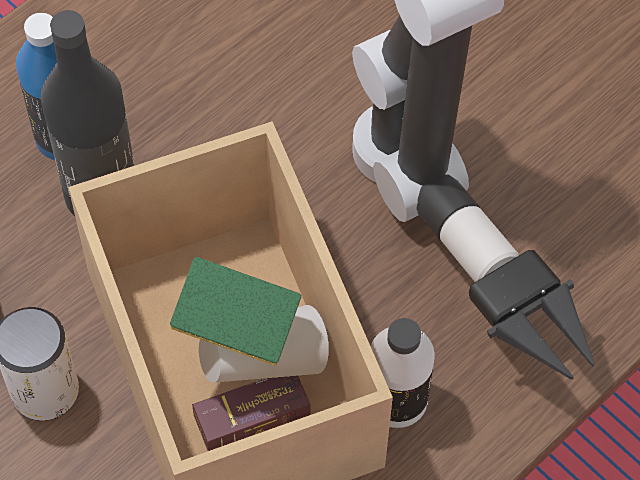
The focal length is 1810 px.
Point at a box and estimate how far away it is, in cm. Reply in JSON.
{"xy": [250, 410], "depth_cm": 171.3}
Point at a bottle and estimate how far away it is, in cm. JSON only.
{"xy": [83, 109], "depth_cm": 166.4}
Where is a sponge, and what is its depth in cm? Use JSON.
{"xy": [235, 311], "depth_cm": 163.5}
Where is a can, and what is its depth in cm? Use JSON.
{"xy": [37, 364], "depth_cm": 163.6}
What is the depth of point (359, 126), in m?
1.86
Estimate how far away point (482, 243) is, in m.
1.73
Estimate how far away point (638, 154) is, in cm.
188.5
